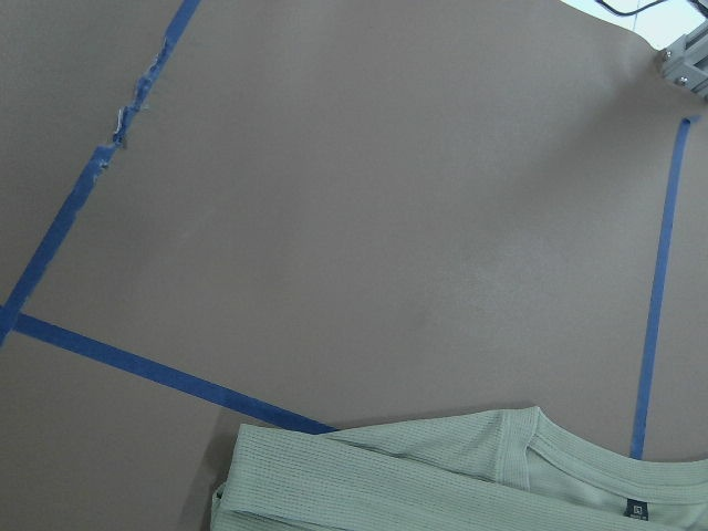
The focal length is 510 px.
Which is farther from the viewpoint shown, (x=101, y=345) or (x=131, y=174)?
(x=131, y=174)

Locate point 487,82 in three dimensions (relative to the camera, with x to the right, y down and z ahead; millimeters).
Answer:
(103, -145, 400)

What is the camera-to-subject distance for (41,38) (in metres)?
0.321

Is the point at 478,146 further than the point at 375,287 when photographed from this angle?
Yes

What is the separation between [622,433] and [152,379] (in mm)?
308

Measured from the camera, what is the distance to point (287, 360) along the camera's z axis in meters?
0.309

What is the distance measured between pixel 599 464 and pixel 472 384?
102mm

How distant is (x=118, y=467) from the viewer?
0.900 feet

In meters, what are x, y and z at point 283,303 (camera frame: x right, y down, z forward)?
(-0.044, 0.022, 0.318)

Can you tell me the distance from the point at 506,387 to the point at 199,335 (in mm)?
198

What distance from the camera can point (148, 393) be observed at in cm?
28.7

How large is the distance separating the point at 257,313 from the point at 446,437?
139 mm

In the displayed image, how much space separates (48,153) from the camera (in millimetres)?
305

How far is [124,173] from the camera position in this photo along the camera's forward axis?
0.314 metres

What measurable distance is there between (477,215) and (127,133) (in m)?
0.238

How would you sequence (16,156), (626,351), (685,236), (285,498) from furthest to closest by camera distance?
(685,236)
(626,351)
(16,156)
(285,498)

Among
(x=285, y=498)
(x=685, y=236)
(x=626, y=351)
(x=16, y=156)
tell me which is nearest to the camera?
(x=285, y=498)

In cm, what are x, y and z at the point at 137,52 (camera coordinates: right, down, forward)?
(-14.1, -14.1, 33.5)

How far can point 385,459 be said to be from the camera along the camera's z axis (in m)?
0.297

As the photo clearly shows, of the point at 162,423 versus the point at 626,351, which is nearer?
the point at 162,423

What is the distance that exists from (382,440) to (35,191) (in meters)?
0.250

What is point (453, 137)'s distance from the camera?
0.378m

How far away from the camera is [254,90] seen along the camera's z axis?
34.9cm
